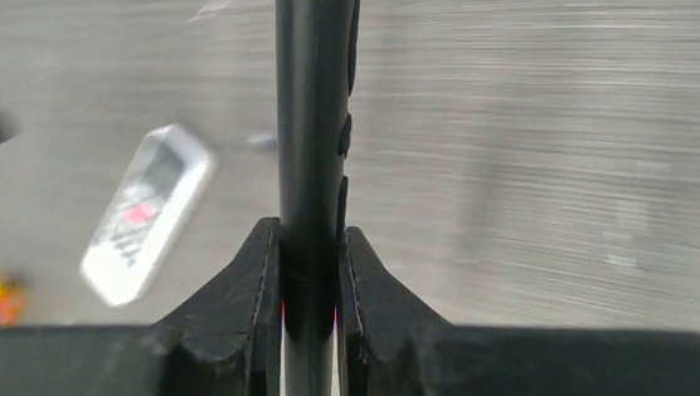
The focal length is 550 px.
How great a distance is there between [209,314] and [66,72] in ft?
1.547

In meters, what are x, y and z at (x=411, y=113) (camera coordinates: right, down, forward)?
(0.036, -0.051, 0.327)

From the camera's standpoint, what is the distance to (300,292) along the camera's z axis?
4.53 inches

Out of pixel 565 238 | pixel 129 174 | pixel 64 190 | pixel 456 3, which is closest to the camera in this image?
pixel 565 238

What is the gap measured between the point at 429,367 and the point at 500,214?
276mm

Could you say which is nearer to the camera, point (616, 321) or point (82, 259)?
point (616, 321)

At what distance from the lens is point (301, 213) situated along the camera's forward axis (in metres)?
0.106

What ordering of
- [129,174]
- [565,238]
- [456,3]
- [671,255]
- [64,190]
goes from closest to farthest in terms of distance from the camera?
[671,255] < [565,238] < [456,3] < [129,174] < [64,190]

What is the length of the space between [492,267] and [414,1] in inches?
6.48

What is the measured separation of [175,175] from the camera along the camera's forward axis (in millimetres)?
387

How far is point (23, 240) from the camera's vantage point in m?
0.479

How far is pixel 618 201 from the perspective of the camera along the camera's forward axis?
10.85 inches

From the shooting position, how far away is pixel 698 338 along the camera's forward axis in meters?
0.036

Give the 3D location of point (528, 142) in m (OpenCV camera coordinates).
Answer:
(0.095, -0.030, 0.296)

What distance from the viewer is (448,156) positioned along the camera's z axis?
1.033 feet

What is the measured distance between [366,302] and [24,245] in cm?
49.0

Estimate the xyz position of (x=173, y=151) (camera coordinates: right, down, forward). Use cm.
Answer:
(-13.1, -3.4, 39.4)

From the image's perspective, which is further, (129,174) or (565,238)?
(129,174)

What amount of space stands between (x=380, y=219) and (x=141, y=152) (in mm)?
211

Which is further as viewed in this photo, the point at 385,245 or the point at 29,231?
the point at 29,231

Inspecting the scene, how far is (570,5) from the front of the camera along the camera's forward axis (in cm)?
29.1

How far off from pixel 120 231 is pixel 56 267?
0.324 feet

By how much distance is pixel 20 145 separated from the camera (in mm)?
493
